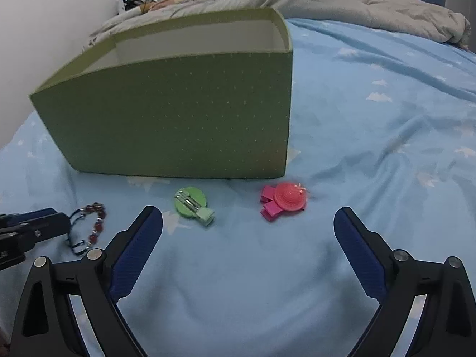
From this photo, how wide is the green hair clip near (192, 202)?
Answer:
Roughly 2.4 centimeters.
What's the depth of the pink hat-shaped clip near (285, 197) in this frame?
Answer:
Roughly 15.8 centimeters.
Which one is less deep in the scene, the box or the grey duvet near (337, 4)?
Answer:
The box.
